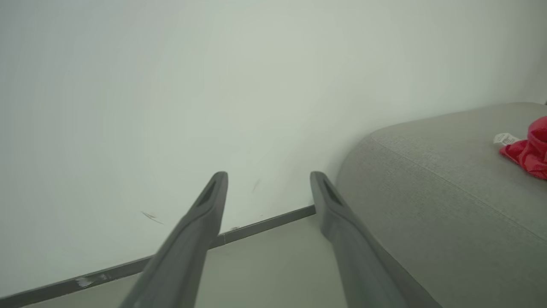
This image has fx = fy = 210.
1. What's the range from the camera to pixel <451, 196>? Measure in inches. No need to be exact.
Looks like 14in.
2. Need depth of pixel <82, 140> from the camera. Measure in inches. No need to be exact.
13in from the camera.
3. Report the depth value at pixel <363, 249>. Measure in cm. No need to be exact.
About 7cm from the camera.
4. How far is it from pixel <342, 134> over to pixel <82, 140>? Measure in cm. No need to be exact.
Roughly 56cm.
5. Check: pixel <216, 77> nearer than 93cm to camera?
Yep
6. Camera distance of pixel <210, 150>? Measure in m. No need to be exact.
That's 0.44m.
